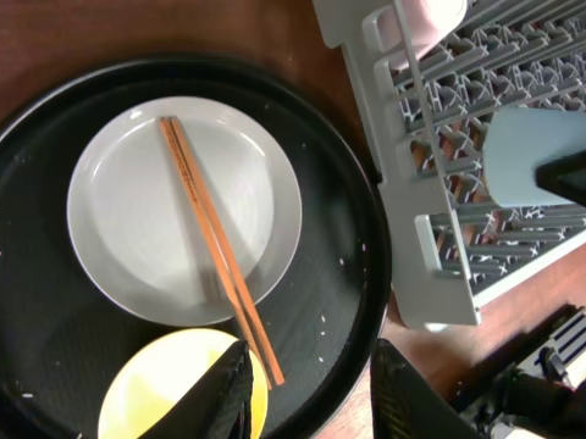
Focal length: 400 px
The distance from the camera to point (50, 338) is 30 cm.
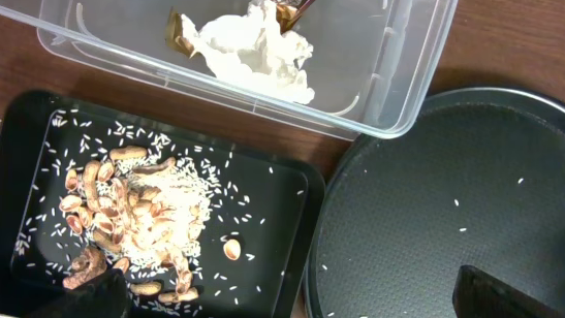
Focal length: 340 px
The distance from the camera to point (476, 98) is 33 cm.
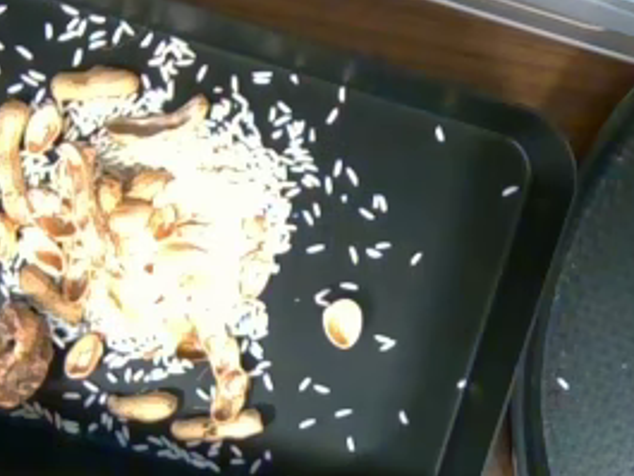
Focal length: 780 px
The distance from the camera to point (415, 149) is 31 cm.
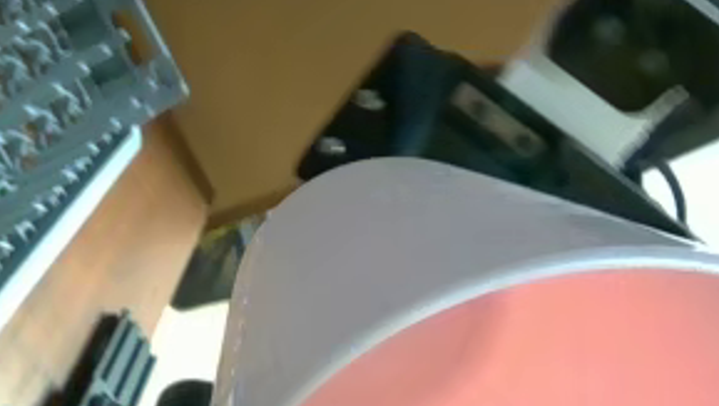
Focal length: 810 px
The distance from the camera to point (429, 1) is 86 cm.
